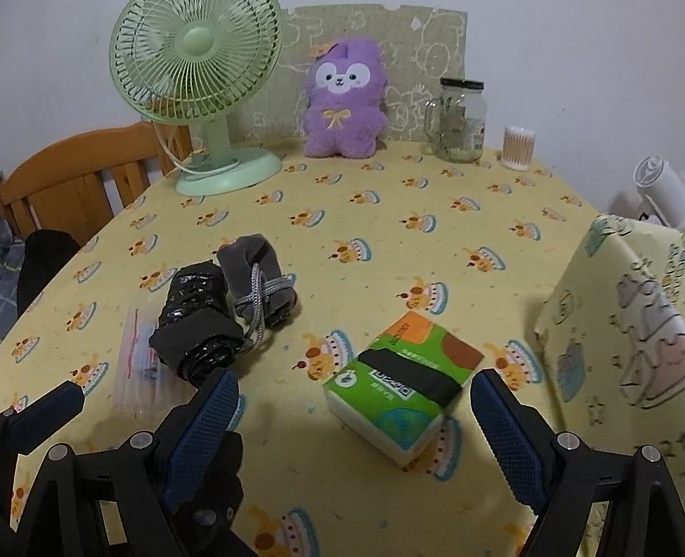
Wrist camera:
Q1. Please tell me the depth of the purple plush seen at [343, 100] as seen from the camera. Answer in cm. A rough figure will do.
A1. 46

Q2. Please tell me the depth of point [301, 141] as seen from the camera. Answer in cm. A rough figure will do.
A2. 58

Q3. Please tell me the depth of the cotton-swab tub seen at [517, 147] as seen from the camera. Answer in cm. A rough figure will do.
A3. 46

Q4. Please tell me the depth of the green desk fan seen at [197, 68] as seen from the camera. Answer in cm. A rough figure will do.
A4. 29

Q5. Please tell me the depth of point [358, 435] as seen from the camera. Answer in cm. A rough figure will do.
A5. 15

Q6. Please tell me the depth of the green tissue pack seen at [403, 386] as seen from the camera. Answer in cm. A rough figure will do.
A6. 15

